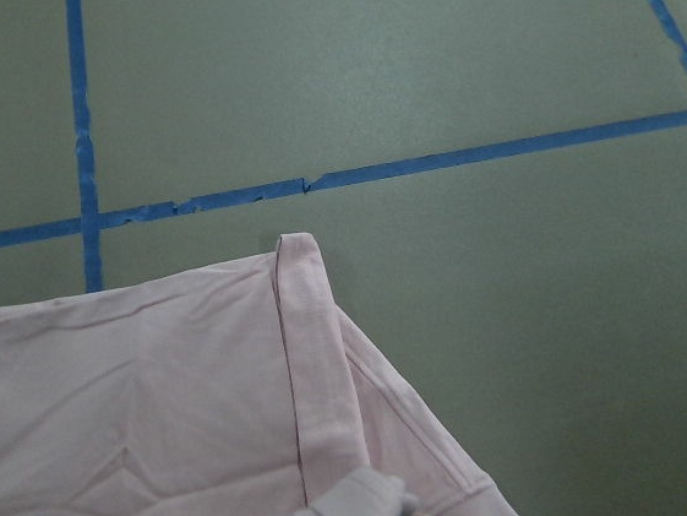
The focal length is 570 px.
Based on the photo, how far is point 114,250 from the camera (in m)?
0.315

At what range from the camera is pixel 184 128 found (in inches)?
13.60

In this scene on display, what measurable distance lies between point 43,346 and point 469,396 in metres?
0.224

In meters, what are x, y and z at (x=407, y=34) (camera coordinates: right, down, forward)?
(0.043, -0.150, 0.380)

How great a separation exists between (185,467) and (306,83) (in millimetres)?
237

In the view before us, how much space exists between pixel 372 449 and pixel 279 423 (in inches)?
1.90

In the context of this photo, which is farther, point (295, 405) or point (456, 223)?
point (456, 223)

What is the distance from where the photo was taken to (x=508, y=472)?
28.3 centimetres

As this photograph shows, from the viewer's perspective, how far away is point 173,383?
290 millimetres

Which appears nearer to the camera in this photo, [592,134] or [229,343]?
[229,343]

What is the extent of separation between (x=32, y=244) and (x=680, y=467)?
363 millimetres

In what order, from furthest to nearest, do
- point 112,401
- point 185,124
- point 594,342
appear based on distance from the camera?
point 185,124
point 594,342
point 112,401

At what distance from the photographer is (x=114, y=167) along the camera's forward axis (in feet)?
1.096

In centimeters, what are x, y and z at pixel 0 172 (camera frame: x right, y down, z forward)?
(-20.3, -5.1, 32.9)

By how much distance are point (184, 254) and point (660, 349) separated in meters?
0.265

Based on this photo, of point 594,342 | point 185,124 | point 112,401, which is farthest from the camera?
point 185,124

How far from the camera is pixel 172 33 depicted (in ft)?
1.220

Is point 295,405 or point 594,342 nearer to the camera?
point 295,405

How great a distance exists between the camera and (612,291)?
32.0 cm

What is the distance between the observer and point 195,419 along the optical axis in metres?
0.284

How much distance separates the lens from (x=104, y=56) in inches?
14.30

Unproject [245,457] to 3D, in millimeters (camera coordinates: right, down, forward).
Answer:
(-48, 98, 279)

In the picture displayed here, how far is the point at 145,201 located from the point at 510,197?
215mm
